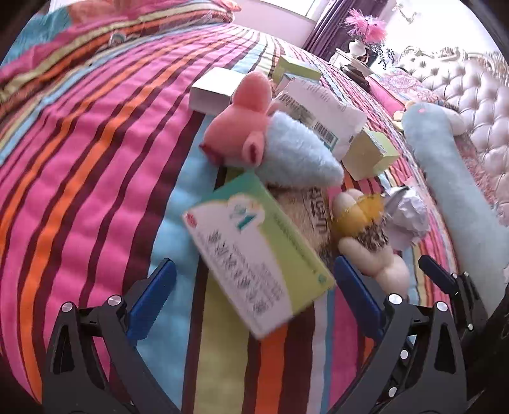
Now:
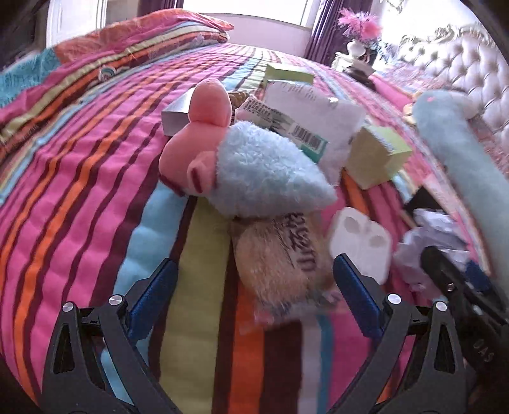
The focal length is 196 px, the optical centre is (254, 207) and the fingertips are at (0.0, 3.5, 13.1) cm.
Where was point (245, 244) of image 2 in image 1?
[279, 207]
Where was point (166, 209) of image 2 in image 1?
[202, 175]
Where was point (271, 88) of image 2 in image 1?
[292, 84]
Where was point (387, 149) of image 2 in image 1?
[380, 151]
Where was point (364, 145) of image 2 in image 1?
[359, 144]
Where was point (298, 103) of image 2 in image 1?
[317, 103]
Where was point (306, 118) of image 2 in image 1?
[323, 116]
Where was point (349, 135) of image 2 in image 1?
[351, 135]
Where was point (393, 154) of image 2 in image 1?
[384, 156]
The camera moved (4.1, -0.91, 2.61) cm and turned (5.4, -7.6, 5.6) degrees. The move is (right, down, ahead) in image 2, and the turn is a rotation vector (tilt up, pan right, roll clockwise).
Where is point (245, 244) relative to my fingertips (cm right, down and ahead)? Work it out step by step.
Same point in image 1: (279, 207)
Lens distortion: small
With the camera's turn undone = (279, 207) rotated by (-5.4, 7.6, -5.6) degrees = (307, 222)
Disparity in x = 307 − 245 = 62 px
Pixels from centre = 307 − 254 = 53 px
Depth = (focal length × move right − pixels from centre × move ahead) / disparity = (196 × 4.1 − 53 × 2.61) / 62 = (803.6 − 138.33) / 62 = 665.27 / 62 = 10.7 cm
Right of the camera = (x − centre x) × depth / focal length = (245 − 254) × 10.7 / 196 = -0.5 cm
Down from the camera = (y − centre y) × depth / focal length = (244 − 207) × 10.7 / 196 = 2.0 cm
From the fingertips = (right, down, depth) − fingertips = (-0.5, 2.0, 10.7) − (0.0, 3.5, 13.1) = (-0.5, -1.5, -2.4) cm
Between the fingers? no
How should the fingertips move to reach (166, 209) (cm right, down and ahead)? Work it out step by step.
Same point in image 1: (202, 175)
Lens distortion: small
With the camera's turn undone = (202, 175) rotated by (-5.4, 7.6, -5.6) degrees = (228, 198)
Disparity in x = 228 − 166 = 62 px
Pixels from centre = 228 − 254 = -26 px
Depth = (focal length × move right − pixels from centre × move ahead) / disparity = (196 × 4.1 − (-26) × 2.61) / 62 = (803.6 − (-67.86)) / 62 = 871.46 / 62 = 14.1 cm
Right of the camera ≈ -6.8 cm
Down from the camera ≈ 0.2 cm
From the fingertips = (right, down, depth) − fingertips = (-6.8, 0.2, 14.1) − (0.0, 3.5, 13.1) = (-6.8, -3.3, 1.0) cm
Between the fingers? no
